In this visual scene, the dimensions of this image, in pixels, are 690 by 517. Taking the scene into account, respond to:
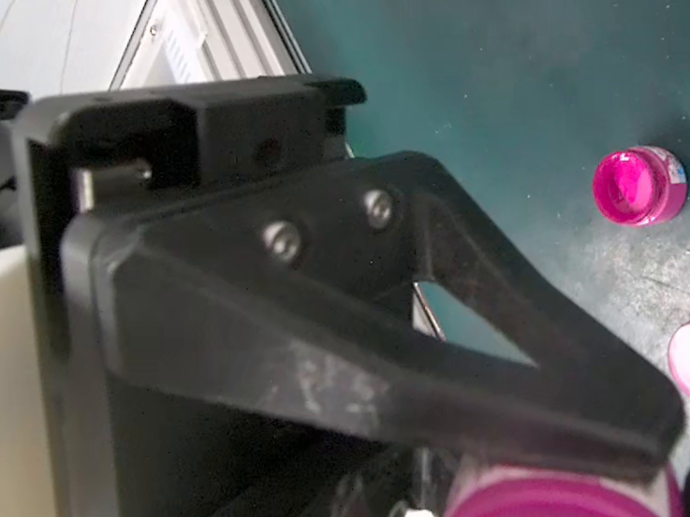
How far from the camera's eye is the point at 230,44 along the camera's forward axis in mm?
517

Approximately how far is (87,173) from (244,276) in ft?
0.11

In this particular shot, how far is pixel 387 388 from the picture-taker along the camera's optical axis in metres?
0.09

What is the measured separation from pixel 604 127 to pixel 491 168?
73 millimetres

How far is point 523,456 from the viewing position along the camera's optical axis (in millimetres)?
85

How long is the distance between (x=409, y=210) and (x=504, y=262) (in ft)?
0.08

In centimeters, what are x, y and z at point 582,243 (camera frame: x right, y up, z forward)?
(11.9, 0.6, 30.0)

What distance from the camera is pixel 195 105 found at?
0.12 metres

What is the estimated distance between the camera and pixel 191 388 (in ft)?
0.35

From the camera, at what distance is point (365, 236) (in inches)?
4.80

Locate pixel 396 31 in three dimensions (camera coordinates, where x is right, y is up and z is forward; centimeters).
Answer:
(3.3, 13.6, 39.3)

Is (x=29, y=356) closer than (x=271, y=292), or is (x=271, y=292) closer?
(x=271, y=292)

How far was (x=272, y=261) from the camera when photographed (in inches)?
4.13

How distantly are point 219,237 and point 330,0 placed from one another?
0.38 meters

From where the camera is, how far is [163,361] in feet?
0.35

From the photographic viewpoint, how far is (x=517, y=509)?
0.08m

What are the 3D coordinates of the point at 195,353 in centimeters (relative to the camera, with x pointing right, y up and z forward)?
(-2.0, -1.2, 10.3)
